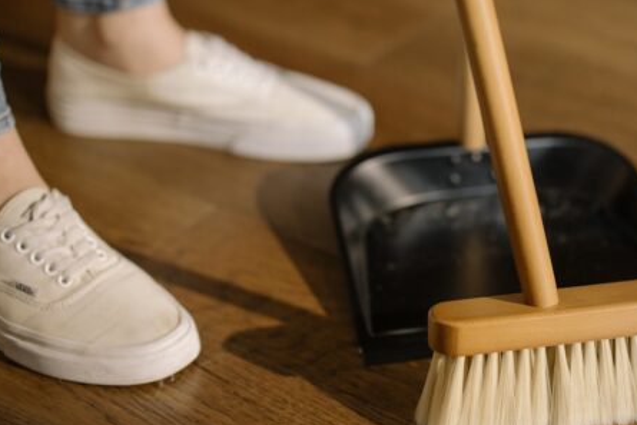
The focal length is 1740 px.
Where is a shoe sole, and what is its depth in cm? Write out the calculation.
Location: (192, 129)
Edge pixels: (49, 109), (355, 152)
Size in pixels = sqrt((355 - 49)**2 + (152 - 109)**2) = 309 px
True size ~ 25.2 cm
Depth = focal length * true size / size in pixels = 1740 * 25.2 / 309 = 141.9 cm
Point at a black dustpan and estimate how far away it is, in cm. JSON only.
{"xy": [467, 238], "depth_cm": 131.6}
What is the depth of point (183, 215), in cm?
134.0
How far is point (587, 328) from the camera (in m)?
1.099
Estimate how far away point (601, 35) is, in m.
1.607
